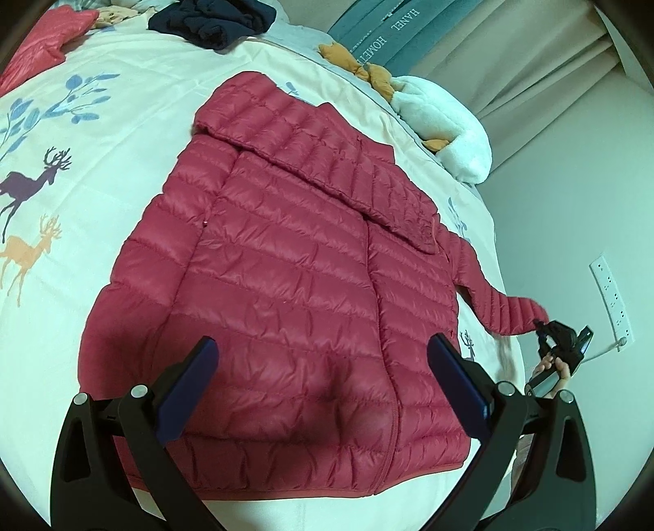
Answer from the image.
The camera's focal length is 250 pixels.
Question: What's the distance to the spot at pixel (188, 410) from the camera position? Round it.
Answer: around 7 cm

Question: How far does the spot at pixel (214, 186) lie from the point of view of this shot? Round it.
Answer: around 19 cm

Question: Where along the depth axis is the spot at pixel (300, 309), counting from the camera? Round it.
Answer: around 18 cm

